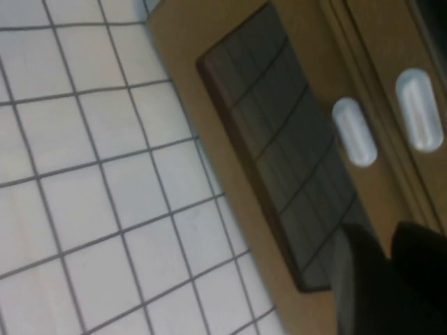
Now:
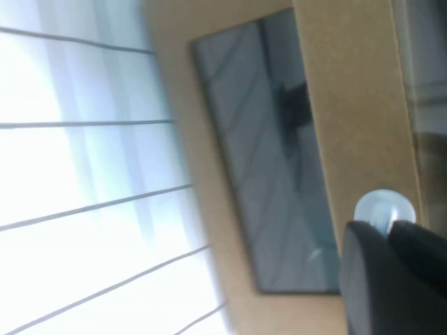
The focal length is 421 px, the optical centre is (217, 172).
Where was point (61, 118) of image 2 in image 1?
[87, 159]
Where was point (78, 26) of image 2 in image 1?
[91, 78]
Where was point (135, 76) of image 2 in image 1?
[152, 106]
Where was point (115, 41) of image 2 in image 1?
[128, 81]
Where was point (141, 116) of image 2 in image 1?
[164, 139]
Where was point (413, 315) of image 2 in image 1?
on the gripper
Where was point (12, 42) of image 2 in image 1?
[35, 108]
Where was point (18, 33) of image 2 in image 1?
[38, 99]
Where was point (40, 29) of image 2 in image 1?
[57, 91]
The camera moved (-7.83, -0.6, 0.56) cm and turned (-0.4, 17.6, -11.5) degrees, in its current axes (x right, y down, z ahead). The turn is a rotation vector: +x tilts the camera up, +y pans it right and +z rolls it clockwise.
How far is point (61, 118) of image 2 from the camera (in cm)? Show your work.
Same point in image 1: (87, 159)
Lens distortion: small
With the camera's turn undone = (87, 159) rotated by (0.4, -17.6, 11.5) degrees = (-67, 109)
Shift in x = -67 - 61 = -128 px
Pixels from centre = -67 - 217 = -284 px
Depth = (focal length * move right - pixels from centre * move ahead) / shift = (421 * (-7.83) - (-284) * 0.56) / (-128) = (-3296.43 - (-159.04)) / (-128) = -3137.39 / (-128) = 24.5 cm
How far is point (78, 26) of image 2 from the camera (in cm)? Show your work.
Same point in image 1: (91, 78)
Lens distortion: small
With the camera's turn undone = (91, 78) rotated by (0.4, -17.6, 11.5) degrees = (-42, 20)
Shift in x = -42 - 78 = -120 px
Pixels from centre = -42 - 217 = -259 px
Depth = (focal length * move right - pixels from centre * move ahead) / shift = (421 * (-7.83) - (-259) * 0.56) / (-120) = (-3296.43 - (-145.04)) / (-120) = -3151.39 / (-120) = 26.3 cm
